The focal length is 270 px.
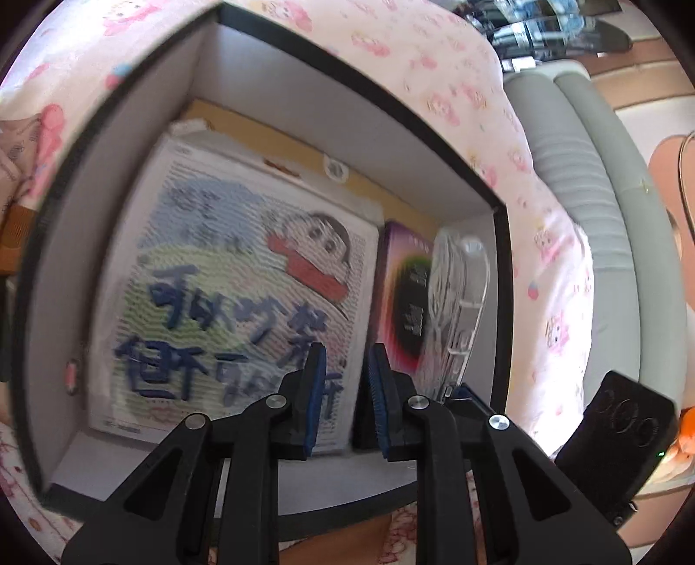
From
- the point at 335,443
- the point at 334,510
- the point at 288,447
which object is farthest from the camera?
the point at 335,443

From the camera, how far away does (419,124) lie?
15.4 centimetres

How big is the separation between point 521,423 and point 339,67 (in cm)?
47.9

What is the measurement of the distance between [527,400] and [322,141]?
0.443 m

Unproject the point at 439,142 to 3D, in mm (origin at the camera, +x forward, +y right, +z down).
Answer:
(168, 69, -104)

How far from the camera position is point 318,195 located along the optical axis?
0.571 feet

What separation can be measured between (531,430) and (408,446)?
1.410 feet

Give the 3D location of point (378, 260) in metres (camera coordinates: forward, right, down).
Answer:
(0.202, 0.025, -0.017)

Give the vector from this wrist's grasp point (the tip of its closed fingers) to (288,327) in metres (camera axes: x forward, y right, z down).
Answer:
(0.021, -0.033, -0.010)

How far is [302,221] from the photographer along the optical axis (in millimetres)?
162

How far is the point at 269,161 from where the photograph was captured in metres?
0.162

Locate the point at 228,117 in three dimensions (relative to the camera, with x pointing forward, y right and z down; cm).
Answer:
(15.1, -8.4, -12.0)

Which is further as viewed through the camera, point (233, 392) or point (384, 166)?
point (384, 166)

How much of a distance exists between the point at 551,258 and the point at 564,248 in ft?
0.213

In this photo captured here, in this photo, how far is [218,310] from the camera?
0.129 meters

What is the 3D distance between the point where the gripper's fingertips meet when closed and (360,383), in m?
0.061

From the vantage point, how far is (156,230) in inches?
4.38

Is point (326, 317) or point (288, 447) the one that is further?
point (326, 317)

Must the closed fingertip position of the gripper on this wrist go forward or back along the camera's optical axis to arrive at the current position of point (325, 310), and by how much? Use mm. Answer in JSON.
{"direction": "forward", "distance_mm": 36}

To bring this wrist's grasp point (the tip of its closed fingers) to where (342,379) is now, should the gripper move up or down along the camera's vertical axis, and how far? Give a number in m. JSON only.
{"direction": "down", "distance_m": 0.029}

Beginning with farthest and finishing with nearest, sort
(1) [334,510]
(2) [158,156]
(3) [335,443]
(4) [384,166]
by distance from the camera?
(4) [384,166]
(3) [335,443]
(2) [158,156]
(1) [334,510]

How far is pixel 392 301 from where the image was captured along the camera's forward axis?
7.93 inches

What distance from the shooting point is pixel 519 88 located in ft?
2.460

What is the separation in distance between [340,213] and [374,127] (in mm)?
68

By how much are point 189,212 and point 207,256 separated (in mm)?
27

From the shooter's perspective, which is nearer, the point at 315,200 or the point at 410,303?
the point at 315,200

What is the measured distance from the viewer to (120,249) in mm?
99
